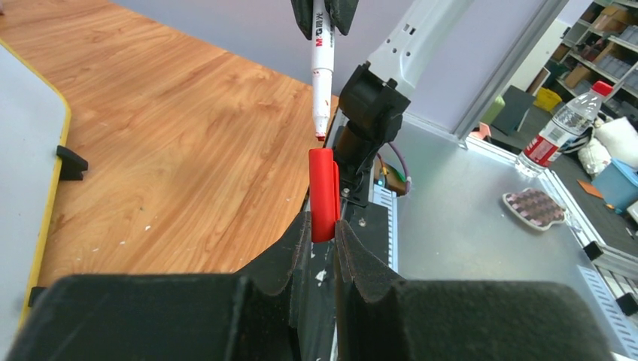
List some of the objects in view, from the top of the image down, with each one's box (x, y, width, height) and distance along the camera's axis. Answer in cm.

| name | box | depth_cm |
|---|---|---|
| cardboard box | [593, 5, 43, 27] | 463.9 |
| cardboard box | [592, 41, 31, 23] | 448.3 |
| whiteboard | [0, 44, 69, 315] | 30.4 |
| cardboard box | [564, 65, 27, 24] | 485.2 |
| plastic water bottle | [515, 81, 97, 96] | 67.1 |
| yellow storage bin | [533, 88, 29, 24] | 490.4 |
| white plastic bag | [578, 138, 34, 39] | 358.6 |
| light blue bin | [592, 159, 46, 54] | 321.3 |
| checkered pouch | [503, 188, 62, 43] | 59.9 |

